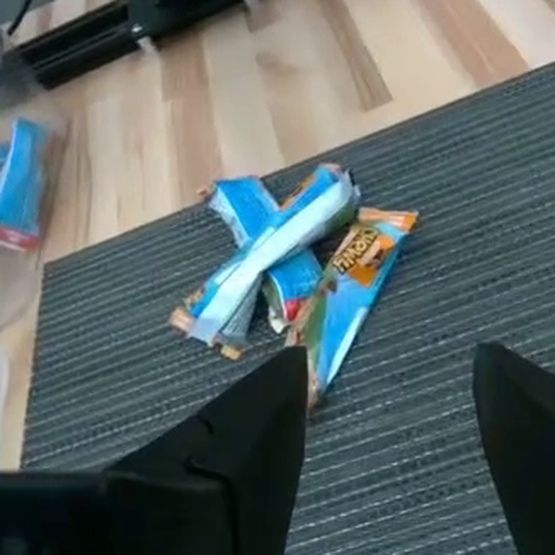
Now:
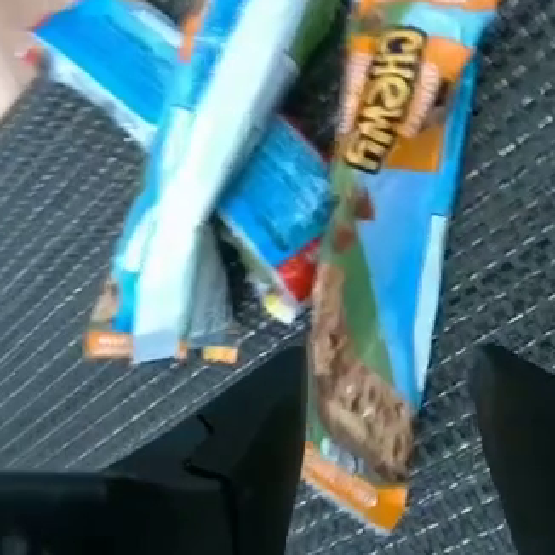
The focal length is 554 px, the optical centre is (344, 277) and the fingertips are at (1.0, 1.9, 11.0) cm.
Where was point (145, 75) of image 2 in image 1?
[256, 216]
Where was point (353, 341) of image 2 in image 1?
[308, 339]
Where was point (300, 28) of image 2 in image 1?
[333, 215]
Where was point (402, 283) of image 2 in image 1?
[336, 330]
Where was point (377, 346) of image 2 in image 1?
[316, 348]
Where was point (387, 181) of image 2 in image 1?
[346, 280]
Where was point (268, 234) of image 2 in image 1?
[288, 286]
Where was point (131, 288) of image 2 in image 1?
[212, 292]
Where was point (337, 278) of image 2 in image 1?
[311, 308]
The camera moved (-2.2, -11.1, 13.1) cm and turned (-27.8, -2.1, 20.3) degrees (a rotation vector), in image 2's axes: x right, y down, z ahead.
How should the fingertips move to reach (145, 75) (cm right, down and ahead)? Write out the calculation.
In image 1: (256, 216)
Lens distortion: small
Corrected for the turn = (256, 216) rotated by (27.8, 2.1, -20.3) degrees = (191, -49)
Shift in y = -49 - 75 = -124 px
Pixels from centre = -49 - 277 = -326 px
Depth = (focal length × move down - pixels from centre × move ahead) / shift = (554 × (-11.1) - (-326) × 13.1) / (-124) = (-6149.4 - (-4270.6)) / (-124) = -1878.8 / (-124) = 15.2 cm
Right of the camera = (x - centre x) × depth / focal length = (145 - 344) × 15.2 / 554 = -5.5 cm
Down from the camera = (y - centre y) × depth / focal length = (75 - 277) × 15.2 / 554 = -5.5 cm
From the fingertips = (right, down, depth) - fingertips = (-5.5, -5.5, 15.2) - (1.0, 1.9, 11.0) = (-6.5, -7.4, 4.2) cm
Is that point where the fingertips would close? no
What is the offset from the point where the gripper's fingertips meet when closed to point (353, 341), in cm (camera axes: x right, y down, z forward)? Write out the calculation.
In image 1: (308, 339)
Lens distortion: small
Corrected for the turn = (308, 339) rotated by (27.8, 2.1, -20.3) degrees = (302, 72)
Shift in y = 72 - 341 = -269 px
Pixels from centre = 72 - 277 = -205 px
Depth = (focal length × move down - pixels from centre × move ahead) / shift = (554 × (-11.1) - (-205) × 13.1) / (-269) = (-6149.4 - (-2685.5)) / (-269) = -3463.9 / (-269) = 12.9 cm
Right of the camera = (x - centre x) × depth / focal length = (353 - 344) × 12.9 / 554 = 0.2 cm
Down from the camera = (y - centre y) × depth / focal length = (341 - 277) × 12.9 / 554 = 1.5 cm
From the fingertips = (right, down, depth) - fingertips = (0.2, 1.5, 12.9) - (1.0, 1.9, 11.0) = (-0.8, -0.4, 1.9) cm
Is that point where the fingertips would close? no
